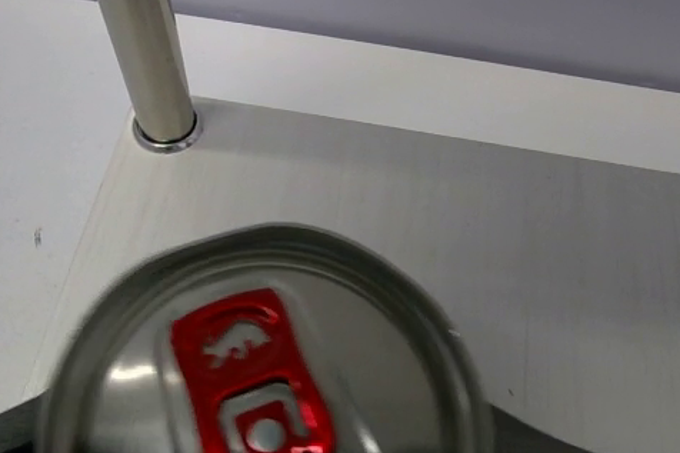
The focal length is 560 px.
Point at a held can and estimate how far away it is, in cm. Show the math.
Pixel: (265, 433)
Endpoints: (42, 421), (487, 421)
Apparent span = 487 - 42 = 445 px
True span ~ 6.7 cm
Distance from the camera = focal length * true span / apparent span = 560 * 6.7 / 445 = 8.4 cm
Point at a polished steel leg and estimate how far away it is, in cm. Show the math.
Pixel: (140, 32)
Endpoints: (113, 45), (176, 26)
Apparent span = sqrt((176 - 113)**2 + (45 - 26)**2) = 66 px
True span ~ 2.3 cm
Distance from the camera = focal length * true span / apparent span = 560 * 2.3 / 66 = 19.5 cm
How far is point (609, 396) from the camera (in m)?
0.20
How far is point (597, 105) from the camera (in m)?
0.34
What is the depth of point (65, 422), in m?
0.08
